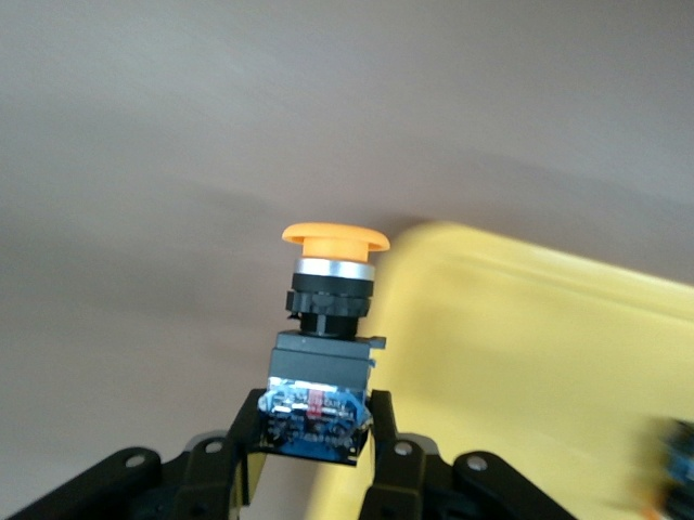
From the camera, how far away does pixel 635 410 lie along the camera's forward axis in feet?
0.892

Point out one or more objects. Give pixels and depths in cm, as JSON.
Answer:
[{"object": "yellow button", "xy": [326, 326], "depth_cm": 14.1}]

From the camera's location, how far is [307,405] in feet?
0.454

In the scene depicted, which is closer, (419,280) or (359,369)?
(359,369)

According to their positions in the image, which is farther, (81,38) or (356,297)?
(81,38)

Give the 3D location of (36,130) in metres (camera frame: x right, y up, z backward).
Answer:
(-0.183, 0.077, -0.242)

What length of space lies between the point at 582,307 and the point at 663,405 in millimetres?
91

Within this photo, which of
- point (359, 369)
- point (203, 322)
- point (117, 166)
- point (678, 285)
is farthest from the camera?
point (203, 322)

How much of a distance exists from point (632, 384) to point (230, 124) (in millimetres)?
296

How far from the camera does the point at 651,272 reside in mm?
247

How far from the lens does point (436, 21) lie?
0.219m

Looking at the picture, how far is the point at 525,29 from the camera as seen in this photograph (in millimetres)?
218

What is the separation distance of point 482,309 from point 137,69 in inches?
9.55

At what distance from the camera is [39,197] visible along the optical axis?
252 mm

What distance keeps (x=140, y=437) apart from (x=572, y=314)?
0.986ft

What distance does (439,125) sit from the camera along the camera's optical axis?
0.760ft

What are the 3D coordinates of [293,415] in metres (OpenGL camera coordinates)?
(-0.019, -0.051, -0.139)

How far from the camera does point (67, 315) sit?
10.71 inches
